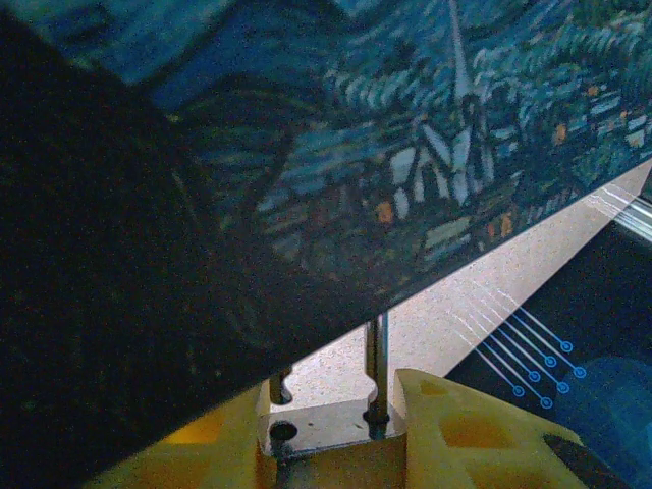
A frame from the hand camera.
If I'm looking through this camera, how far away is the point at x=484, y=375? Answer in centimeters. Round it. Don't use digits.
sixty-nine centimetres
is the point at x=515, y=284 nearer to camera compared to the padlock seen at x=326, y=428
no
Let me check the distance from the padlock seen at x=326, y=428 to the point at x=240, y=109. Answer in centimeters. Round it. Don't use digits.
seven centimetres
